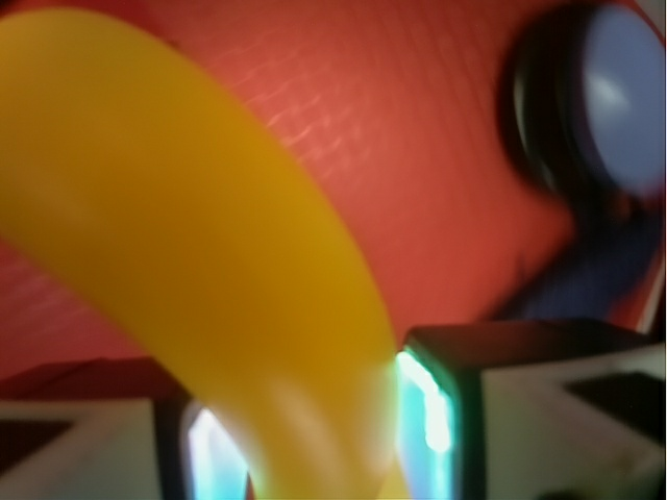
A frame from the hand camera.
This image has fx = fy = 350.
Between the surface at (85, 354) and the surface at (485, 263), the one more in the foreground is the surface at (85, 354).
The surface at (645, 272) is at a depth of 15 cm.
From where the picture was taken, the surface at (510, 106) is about 12 cm away.
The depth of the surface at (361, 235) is 12 cm.
